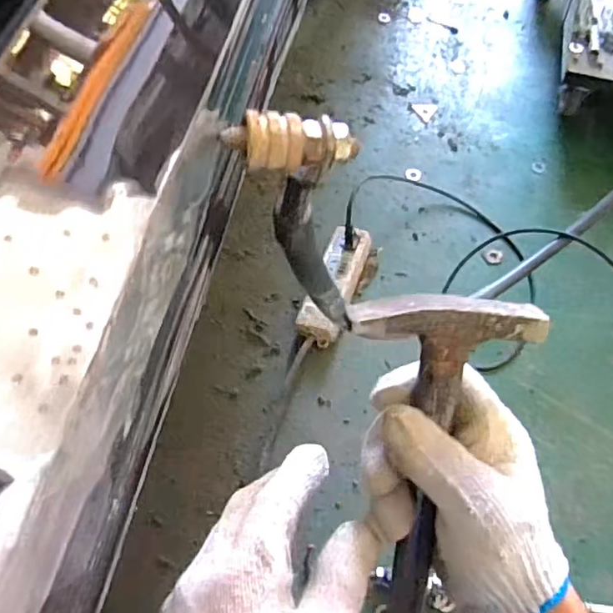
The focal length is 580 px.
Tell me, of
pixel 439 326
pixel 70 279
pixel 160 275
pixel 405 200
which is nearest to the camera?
pixel 70 279

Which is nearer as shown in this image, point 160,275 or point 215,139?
point 160,275

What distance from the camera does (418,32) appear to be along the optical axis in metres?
1.114

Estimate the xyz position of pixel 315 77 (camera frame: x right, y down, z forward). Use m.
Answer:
(0.023, -0.404, 1.038)

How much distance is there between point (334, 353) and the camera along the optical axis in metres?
0.788

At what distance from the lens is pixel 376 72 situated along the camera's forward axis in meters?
1.056

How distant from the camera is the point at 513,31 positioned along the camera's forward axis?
3.675 ft

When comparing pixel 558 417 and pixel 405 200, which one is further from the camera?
pixel 405 200

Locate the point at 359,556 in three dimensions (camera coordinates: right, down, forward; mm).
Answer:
(28, 126, 287)

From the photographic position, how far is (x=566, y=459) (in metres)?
0.716

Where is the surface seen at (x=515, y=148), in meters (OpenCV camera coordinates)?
(0.363, -0.273, 0.957)

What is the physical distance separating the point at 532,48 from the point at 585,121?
17.6 centimetres

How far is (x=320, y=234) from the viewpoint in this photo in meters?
0.897

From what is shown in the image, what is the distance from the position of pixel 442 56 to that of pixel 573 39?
0.788 ft

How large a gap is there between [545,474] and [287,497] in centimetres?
55.3

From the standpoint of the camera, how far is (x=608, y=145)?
1019 millimetres

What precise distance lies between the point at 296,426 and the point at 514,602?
18.48 inches

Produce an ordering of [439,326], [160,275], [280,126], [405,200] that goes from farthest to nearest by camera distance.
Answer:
[405,200], [439,326], [280,126], [160,275]

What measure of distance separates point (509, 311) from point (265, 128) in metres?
0.142

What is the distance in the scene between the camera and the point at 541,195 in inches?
35.60

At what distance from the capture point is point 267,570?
0.261 m

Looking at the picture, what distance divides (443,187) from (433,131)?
0.120 metres

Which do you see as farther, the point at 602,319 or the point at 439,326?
the point at 602,319
